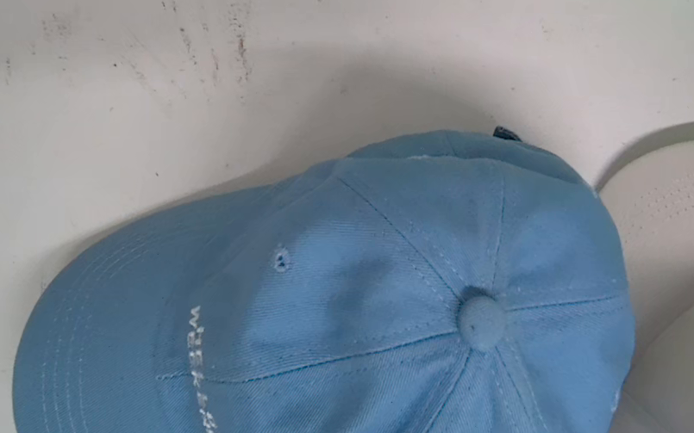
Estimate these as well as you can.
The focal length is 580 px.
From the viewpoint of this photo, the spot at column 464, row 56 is 32.0cm away.
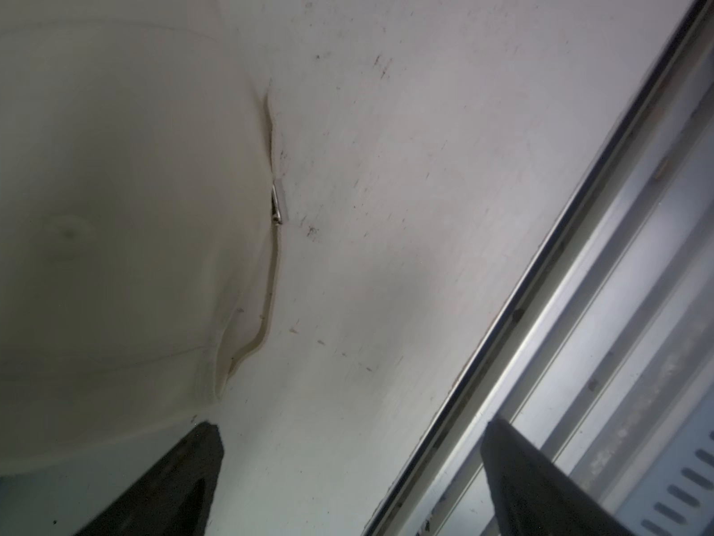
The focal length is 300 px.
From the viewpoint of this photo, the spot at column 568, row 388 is 15.9cm away.
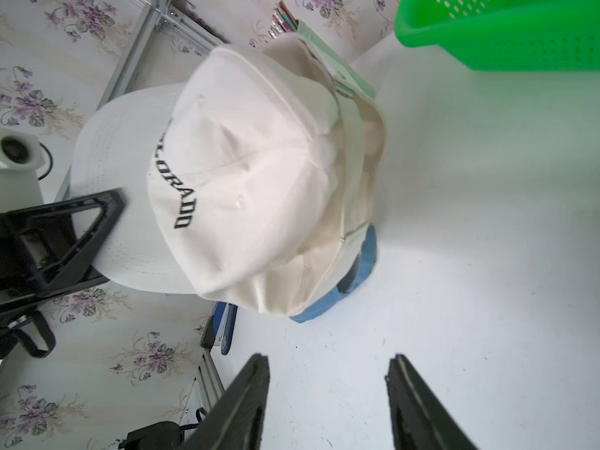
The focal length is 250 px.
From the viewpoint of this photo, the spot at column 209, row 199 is 18.1cm away.
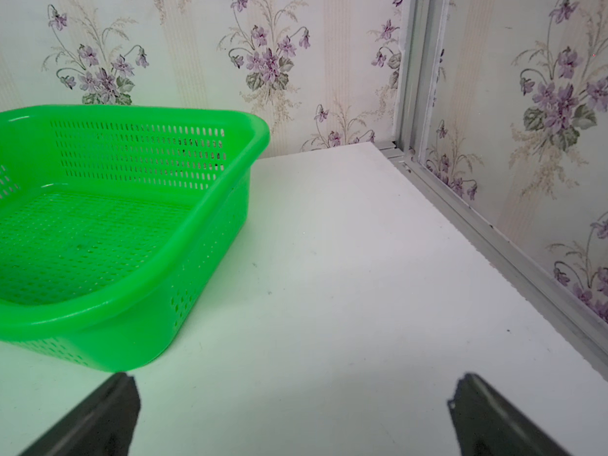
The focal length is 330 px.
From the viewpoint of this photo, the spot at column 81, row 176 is 42.0cm away.
